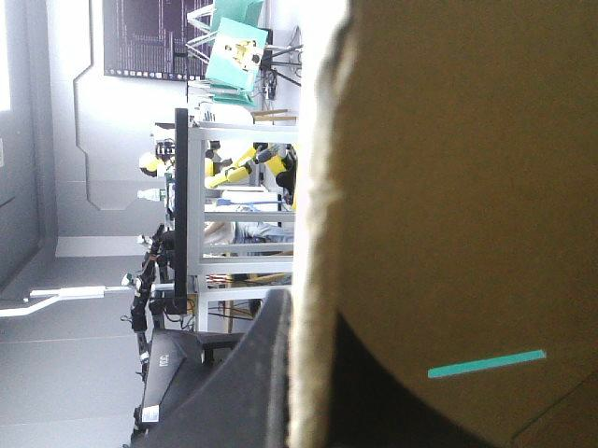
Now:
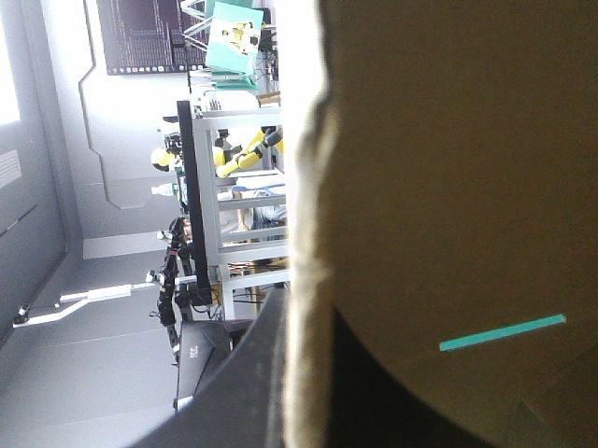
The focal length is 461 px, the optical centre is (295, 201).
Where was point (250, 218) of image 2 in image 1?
[232, 232]
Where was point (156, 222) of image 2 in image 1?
[135, 227]
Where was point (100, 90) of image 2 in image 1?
[95, 89]
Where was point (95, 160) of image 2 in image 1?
[81, 158]
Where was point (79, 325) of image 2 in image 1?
[45, 324]
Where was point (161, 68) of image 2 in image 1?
[159, 75]
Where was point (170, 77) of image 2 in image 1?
[168, 84]
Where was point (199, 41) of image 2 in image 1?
[201, 53]
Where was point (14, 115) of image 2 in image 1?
[5, 104]
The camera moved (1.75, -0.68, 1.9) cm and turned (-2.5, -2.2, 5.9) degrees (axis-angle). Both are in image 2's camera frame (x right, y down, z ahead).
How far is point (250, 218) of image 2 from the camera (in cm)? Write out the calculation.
Same point in image 1: (232, 232)
Lens distortion: small
Without the rotation = (232, 232) rotated by (2.5, 2.2, -5.9) degrees = (252, 217)
Disparity in x = 252 - 250 = 2 px, too small to triangulate
Depth by eye ≈ 330.4 cm
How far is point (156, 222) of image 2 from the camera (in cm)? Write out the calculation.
Same point in image 1: (135, 227)
Lens distortion: small
Without the rotation = (135, 227) rotated by (2.5, 2.2, -5.9) degrees = (157, 222)
Disparity in x = 157 - 156 = 1 px, too small to triangulate
Depth by eye ≈ 489.5 cm
